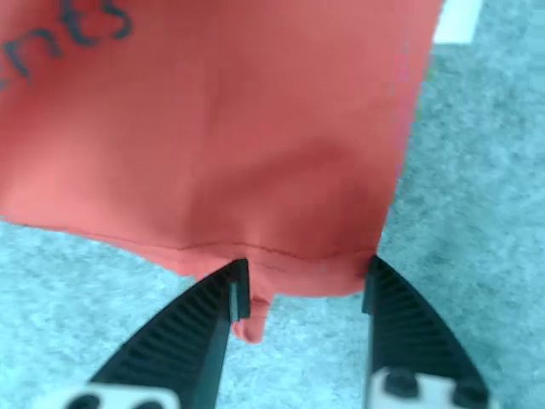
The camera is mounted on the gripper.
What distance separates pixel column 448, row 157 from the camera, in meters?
About 0.143 meters
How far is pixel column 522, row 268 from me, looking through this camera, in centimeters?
About 15.5 centimeters
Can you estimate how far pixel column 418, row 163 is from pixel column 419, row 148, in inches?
About 0.2 inches
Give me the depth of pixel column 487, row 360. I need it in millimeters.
About 167 millimeters
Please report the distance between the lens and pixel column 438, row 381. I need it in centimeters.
About 7.8 centimeters
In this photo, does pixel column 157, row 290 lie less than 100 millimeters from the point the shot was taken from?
No
